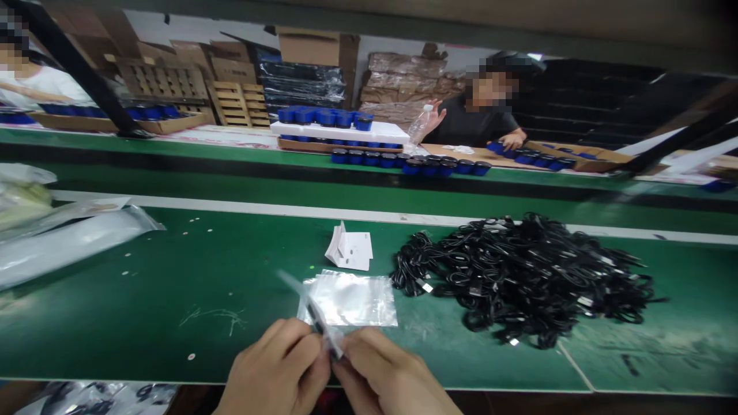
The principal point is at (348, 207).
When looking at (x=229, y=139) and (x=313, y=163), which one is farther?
(x=229, y=139)

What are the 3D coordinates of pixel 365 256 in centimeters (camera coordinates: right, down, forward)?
(3.0, 11.6, 32.0)

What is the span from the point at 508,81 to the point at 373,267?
3.486 ft

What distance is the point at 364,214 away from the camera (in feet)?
1.379

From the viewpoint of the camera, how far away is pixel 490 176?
2.370ft

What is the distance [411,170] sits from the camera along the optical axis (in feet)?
2.129

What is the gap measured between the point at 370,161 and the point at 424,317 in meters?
0.605

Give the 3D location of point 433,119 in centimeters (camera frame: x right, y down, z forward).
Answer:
(35.9, -49.1, 75.7)

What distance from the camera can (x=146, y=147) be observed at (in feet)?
2.089

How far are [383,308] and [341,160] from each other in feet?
1.943

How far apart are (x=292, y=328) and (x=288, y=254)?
16.4 cm

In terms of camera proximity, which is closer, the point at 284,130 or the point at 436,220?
the point at 436,220

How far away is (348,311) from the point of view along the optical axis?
250 mm

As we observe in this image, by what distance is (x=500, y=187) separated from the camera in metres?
0.772

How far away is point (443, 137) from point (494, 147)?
30.4 cm

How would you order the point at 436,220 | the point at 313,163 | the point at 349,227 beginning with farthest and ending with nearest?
the point at 313,163 → the point at 436,220 → the point at 349,227

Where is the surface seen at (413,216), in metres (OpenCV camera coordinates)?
(0.156, 0.030, 0.433)

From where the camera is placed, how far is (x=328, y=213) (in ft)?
1.353

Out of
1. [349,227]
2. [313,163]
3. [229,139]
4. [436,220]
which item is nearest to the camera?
[349,227]

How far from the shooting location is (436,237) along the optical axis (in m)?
0.380

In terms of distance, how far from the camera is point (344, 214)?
0.411 m

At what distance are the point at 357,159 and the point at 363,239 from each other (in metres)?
0.452
